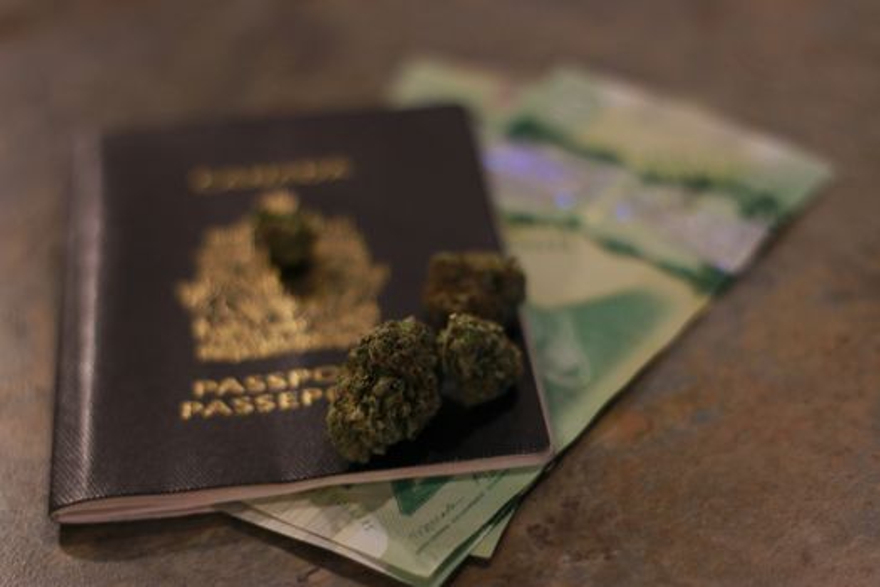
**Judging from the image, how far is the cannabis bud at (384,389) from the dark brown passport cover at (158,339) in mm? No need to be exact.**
54 mm

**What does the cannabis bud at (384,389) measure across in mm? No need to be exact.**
18 mm

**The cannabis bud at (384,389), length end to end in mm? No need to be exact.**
28 mm

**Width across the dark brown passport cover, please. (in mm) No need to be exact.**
83 mm

